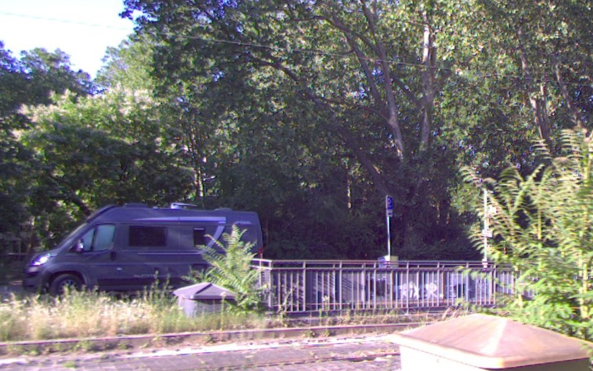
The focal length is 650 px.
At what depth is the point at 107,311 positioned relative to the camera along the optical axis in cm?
1088

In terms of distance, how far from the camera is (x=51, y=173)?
53.3 m

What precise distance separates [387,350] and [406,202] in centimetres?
2067

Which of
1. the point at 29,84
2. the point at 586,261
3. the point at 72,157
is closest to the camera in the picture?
the point at 586,261

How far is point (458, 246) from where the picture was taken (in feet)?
95.5

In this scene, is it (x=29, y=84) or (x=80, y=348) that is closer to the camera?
(x=80, y=348)

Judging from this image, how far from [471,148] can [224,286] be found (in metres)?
32.8

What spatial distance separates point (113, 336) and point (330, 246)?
59.9 feet

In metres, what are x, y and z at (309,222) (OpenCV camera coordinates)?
(0.61, 1.48, 27.45)

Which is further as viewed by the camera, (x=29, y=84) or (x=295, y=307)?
(x=29, y=84)

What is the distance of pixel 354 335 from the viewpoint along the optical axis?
11.0m

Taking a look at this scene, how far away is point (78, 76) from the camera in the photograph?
78.5m

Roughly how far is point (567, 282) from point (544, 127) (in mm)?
31104

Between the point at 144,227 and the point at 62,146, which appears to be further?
the point at 62,146

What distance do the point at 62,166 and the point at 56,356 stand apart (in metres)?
43.8

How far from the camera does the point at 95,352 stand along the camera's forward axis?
9.75 metres

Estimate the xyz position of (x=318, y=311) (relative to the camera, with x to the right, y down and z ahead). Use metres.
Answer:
(0.48, 2.63, 14.22)

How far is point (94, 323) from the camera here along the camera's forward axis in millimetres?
10710

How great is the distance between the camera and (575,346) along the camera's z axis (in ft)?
12.2

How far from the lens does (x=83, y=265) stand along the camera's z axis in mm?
17968

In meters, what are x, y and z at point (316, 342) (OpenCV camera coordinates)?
(0.33, 2.34, 10.09)

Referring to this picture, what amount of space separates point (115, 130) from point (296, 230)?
100 ft

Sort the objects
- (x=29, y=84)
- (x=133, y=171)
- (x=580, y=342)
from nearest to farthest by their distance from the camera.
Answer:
(x=580, y=342), (x=133, y=171), (x=29, y=84)
